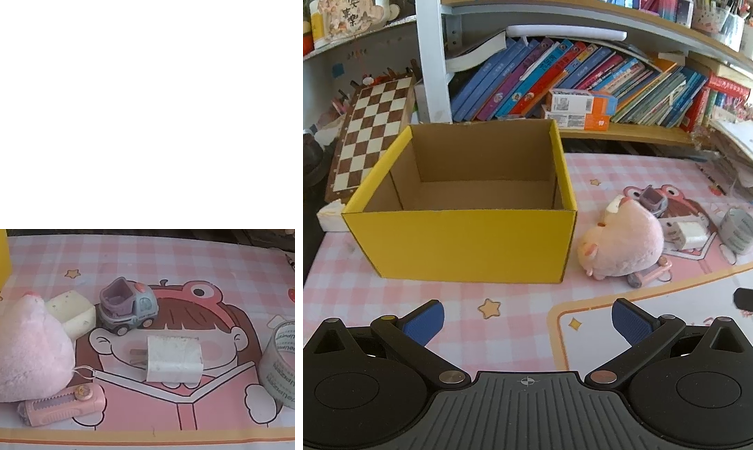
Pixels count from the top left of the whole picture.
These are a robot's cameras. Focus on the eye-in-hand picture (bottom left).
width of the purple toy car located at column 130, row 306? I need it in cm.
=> 6.2 cm
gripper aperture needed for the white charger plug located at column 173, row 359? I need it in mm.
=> 50 mm
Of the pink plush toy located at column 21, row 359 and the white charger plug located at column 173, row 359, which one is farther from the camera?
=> The white charger plug
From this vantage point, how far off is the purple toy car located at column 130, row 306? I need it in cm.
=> 33.8 cm
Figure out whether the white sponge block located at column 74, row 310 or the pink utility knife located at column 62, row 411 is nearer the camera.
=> The pink utility knife
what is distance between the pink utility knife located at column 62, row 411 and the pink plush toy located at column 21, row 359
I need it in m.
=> 0.061 m
